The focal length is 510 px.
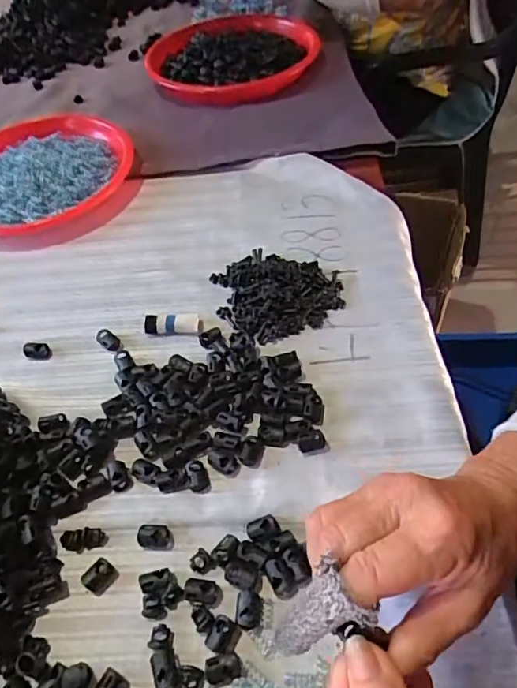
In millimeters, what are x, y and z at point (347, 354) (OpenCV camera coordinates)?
(73, 9, 417)

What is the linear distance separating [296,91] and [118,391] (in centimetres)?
41.3

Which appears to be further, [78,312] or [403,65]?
[403,65]

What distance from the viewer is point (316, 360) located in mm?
419

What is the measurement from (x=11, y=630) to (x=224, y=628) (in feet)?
0.422

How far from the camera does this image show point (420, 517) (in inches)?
8.90

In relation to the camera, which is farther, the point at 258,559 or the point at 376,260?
the point at 376,260

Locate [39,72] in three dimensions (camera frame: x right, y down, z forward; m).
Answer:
(-0.325, -0.402, 0.760)

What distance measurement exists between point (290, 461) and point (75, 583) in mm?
163

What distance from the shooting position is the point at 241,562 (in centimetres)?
32.4

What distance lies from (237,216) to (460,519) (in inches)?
15.64

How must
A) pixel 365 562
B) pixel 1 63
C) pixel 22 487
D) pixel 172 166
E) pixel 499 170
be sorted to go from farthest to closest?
1. pixel 499 170
2. pixel 1 63
3. pixel 172 166
4. pixel 22 487
5. pixel 365 562

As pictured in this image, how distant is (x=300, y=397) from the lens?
387mm

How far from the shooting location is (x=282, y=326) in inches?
17.25

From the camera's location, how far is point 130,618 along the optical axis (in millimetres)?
312

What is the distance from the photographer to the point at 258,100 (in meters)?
0.624

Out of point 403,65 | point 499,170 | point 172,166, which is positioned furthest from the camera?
point 499,170

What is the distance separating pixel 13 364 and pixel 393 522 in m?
0.352

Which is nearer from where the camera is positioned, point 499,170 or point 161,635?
point 161,635

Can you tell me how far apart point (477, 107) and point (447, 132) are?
0.047 meters

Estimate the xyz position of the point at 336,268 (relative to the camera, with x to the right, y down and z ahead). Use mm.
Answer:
(72, -70, 475)

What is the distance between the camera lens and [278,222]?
0.530m

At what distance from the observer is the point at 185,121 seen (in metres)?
0.647
